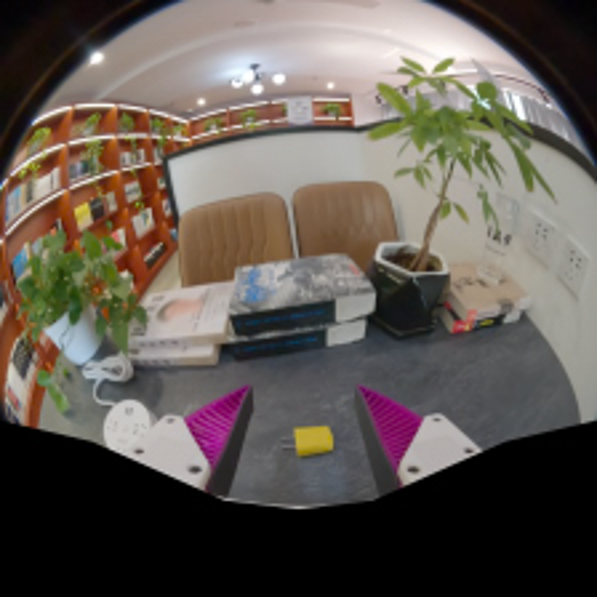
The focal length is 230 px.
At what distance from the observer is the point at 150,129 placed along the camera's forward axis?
6.353 feet

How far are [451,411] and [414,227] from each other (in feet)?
2.569

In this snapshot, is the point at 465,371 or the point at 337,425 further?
the point at 465,371

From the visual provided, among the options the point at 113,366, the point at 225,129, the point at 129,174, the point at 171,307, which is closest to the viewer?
the point at 113,366

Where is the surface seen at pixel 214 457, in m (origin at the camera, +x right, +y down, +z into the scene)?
(-0.035, 0.065, 0.074)

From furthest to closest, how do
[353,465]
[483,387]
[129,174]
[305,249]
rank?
[129,174], [305,249], [483,387], [353,465]

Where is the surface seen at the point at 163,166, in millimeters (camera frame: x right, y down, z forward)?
(-798, -774, 1034)

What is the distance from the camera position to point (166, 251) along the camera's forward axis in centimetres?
273.0

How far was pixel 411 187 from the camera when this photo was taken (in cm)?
76.9

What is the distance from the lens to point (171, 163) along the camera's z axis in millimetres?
1036

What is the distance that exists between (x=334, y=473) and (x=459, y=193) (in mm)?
716

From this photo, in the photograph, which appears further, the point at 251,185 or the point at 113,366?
the point at 251,185

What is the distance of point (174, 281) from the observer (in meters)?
2.249

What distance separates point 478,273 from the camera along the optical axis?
15.31 inches

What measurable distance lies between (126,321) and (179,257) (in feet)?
1.624

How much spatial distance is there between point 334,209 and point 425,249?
597mm

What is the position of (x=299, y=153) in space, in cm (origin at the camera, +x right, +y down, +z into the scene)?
(0.4, -80.2, 111.7)

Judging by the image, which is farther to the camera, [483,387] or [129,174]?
[129,174]

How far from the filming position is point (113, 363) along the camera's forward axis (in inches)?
11.47

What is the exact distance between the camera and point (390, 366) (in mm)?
304

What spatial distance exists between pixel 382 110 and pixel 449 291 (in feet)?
15.253

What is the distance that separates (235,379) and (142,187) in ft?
10.658

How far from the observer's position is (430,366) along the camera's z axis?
291mm
